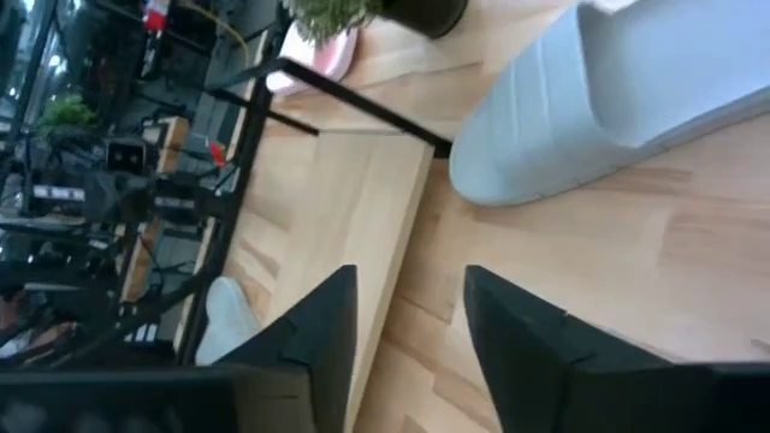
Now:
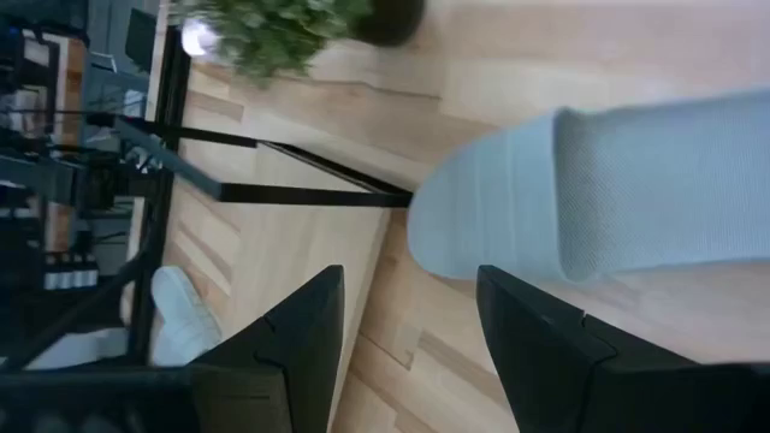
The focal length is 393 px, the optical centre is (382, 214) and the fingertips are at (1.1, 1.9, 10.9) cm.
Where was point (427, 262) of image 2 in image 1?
[469, 190]
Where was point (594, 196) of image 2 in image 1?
[623, 74]
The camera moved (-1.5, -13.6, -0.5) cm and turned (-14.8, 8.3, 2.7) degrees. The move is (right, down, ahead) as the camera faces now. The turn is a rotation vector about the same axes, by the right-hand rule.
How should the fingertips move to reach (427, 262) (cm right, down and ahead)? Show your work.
In image 1: (469, 190)
Lens distortion: small
Without the rotation = (469, 190) rotated by (14.8, -8.3, -2.7) degrees = (410, 83)
Parallax in y = 83 − 262 = -179 px
Pixels from centre = 83 − 214 = -131 px
Depth = (focal length × move down − pixels from centre × move ahead) ÷ parallax = (393 × (-13.6) − (-131) × (-0.5)) ÷ (-179) = (-5344.8 − 65.5) ÷ (-179) = -5410.3 ÷ (-179) = 30.2 cm
Right of the camera = (x − centre x) × depth ÷ focal length = (427 − 382) × 30.2 ÷ 393 = 3.5 cm
Down from the camera = (y − centre y) × depth ÷ focal length = (262 − 214) × 30.2 ÷ 393 = 3.7 cm
From the fingertips = (right, down, depth) − fingertips = (3.5, 3.7, 30.2) − (1.1, 1.9, 10.9) = (2.4, 1.8, 19.3) cm
Would closing now pinch that exact spot? no
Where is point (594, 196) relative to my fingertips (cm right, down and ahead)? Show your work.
In image 1: (623, 74)
Lens distortion: small
Without the rotation = (623, 74) rotated by (14.8, -8.3, -2.7) degrees = (567, -49)
Parallax in y = -49 − 196 = -245 px
Pixels from centre = -49 − 214 = -263 px
Depth = (focal length × move down − pixels from centre × move ahead) ÷ parallax = (393 × (-13.6) − (-263) × (-0.5)) ÷ (-245) = (-5344.8 − 131.5) ÷ (-245) = -5476.3 ÷ (-245) = 22.4 cm
Right of the camera ≈ 12.3 cm
Down from the camera ≈ -1.0 cm
From the fingertips = (right, down, depth) − fingertips = (12.3, -1.0, 22.4) − (1.1, 1.9, 10.9) = (11.2, -2.9, 11.5) cm
Would closing now pinch that exact spot? no
